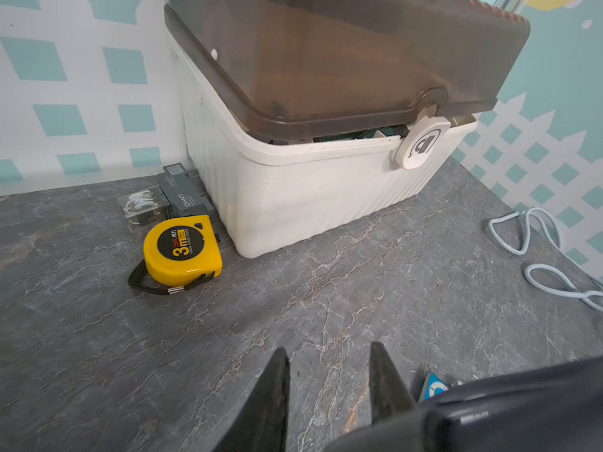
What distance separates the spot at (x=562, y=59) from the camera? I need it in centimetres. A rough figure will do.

40

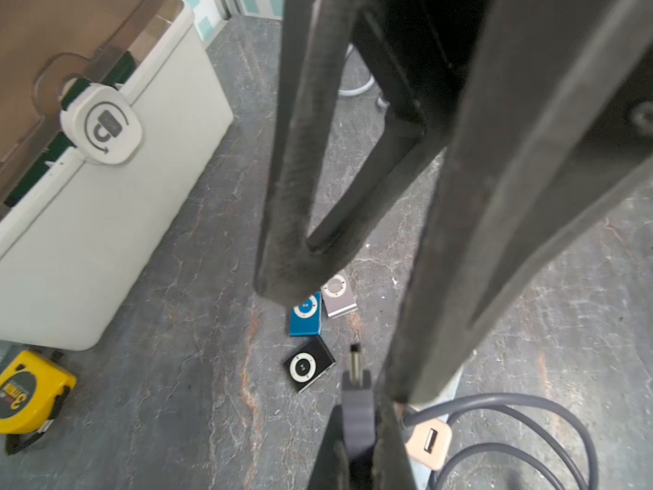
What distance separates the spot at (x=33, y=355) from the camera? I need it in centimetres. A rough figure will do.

31

